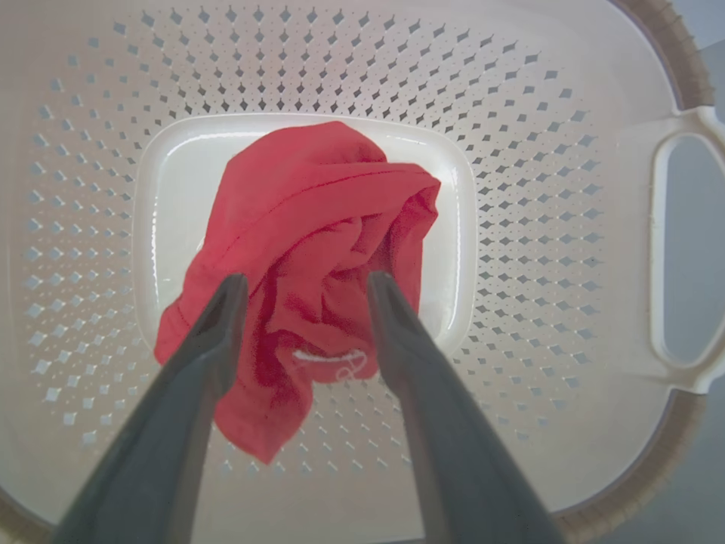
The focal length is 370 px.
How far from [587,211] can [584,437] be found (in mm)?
122

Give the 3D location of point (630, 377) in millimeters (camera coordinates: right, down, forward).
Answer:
(130, 51, 196)

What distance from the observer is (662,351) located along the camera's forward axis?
0.18 m

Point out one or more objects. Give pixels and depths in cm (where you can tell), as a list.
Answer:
- red clothes [302, 205]
- basket [514, 151]: 26.2 cm

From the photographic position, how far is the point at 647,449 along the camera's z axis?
0.17 metres

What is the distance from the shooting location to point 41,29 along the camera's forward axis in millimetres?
123

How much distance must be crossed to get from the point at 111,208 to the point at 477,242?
260mm

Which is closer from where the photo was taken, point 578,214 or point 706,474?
point 578,214

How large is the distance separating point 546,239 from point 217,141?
240mm

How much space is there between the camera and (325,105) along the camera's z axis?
0.25 m

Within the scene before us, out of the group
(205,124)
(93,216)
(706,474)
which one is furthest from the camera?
(706,474)

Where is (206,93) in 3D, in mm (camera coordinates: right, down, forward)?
(-99, -114, 223)

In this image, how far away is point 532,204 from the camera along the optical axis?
0.26 m

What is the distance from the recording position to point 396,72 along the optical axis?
219 mm

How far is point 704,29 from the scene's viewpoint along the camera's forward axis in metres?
0.27

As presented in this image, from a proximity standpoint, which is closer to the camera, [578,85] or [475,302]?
[578,85]

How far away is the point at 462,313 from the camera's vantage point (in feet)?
1.01

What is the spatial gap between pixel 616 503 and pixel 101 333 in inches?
10.24
